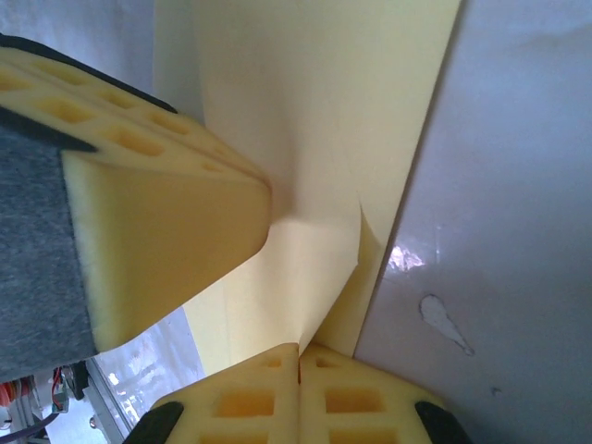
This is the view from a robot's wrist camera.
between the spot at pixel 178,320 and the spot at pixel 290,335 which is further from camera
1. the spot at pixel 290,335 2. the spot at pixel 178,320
2
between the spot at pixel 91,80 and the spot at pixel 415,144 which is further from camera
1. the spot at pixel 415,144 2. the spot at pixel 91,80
2
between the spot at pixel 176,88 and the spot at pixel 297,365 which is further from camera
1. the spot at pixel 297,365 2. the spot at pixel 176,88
2
